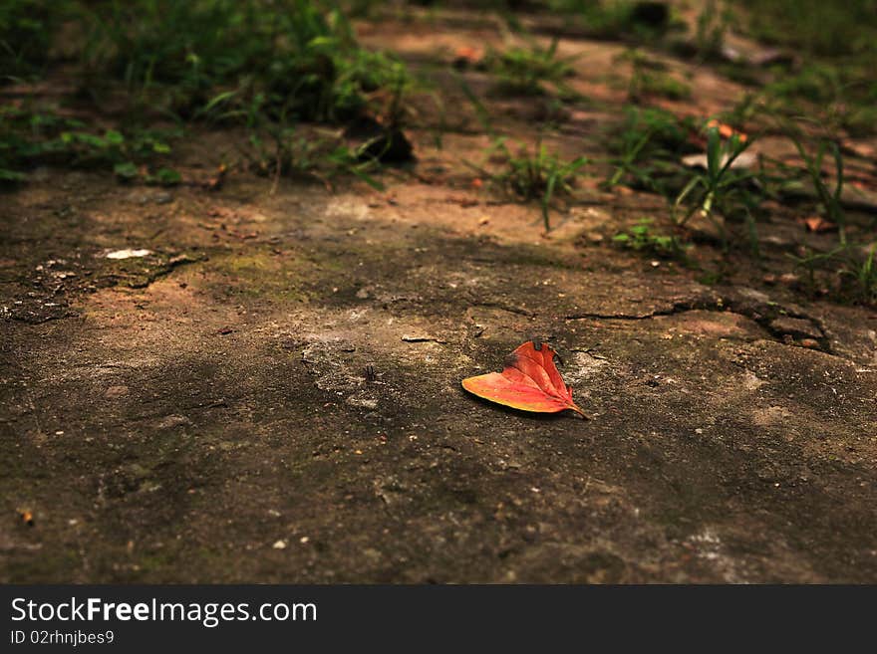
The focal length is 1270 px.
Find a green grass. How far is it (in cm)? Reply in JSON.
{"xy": [534, 174], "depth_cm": 125.6}
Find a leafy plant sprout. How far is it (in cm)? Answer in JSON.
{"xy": [715, 180], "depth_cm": 116.5}
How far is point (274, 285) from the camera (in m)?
1.051
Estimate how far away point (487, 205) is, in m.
1.230
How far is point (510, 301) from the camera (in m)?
1.051
